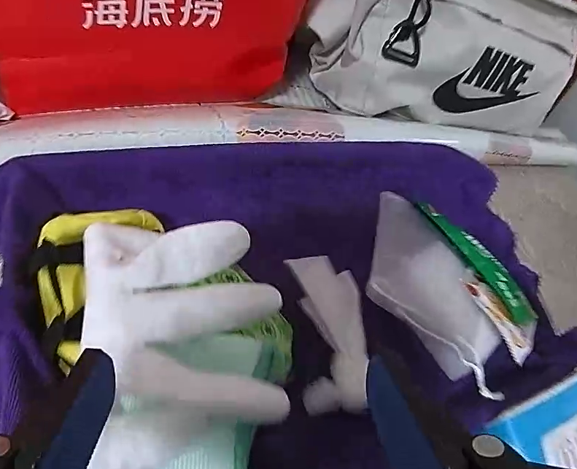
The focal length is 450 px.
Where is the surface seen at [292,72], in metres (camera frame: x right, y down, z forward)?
(0.006, -0.152, 0.402)

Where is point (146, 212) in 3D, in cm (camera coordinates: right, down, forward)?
(-7.9, -1.2, 24.2)

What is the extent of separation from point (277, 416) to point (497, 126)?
14.83 inches

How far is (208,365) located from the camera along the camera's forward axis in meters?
0.165

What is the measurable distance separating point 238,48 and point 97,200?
0.511ft

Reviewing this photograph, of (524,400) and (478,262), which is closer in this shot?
(524,400)

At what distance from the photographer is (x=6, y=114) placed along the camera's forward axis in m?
0.285

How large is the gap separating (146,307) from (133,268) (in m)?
0.021

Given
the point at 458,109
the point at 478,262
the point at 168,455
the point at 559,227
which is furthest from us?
the point at 559,227

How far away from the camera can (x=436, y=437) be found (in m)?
0.080

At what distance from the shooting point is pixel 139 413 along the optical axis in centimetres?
15.3

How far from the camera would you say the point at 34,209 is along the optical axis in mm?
217

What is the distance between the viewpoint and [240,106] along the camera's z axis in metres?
0.339

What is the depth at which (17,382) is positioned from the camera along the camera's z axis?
16.3 cm

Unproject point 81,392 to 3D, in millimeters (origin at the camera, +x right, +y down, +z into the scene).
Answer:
(-44, 35, 85)

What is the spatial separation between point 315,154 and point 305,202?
34 millimetres

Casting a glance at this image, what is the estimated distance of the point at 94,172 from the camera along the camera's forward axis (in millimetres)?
248

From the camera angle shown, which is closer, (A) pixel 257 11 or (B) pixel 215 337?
(B) pixel 215 337

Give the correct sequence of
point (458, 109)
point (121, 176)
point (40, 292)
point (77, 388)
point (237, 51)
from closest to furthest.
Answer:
point (77, 388) < point (40, 292) < point (121, 176) < point (237, 51) < point (458, 109)

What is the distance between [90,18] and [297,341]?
24.5 centimetres

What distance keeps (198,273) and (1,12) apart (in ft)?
0.733

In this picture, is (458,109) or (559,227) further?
(559,227)

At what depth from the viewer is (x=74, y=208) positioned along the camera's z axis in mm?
245
